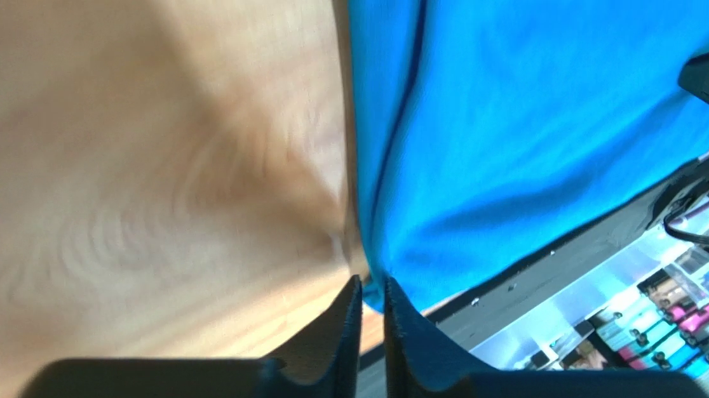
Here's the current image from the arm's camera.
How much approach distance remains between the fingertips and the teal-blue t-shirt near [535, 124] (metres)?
0.039
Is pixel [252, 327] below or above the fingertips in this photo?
Below
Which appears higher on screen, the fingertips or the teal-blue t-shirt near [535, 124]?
The teal-blue t-shirt near [535, 124]
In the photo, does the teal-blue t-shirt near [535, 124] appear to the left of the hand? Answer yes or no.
No
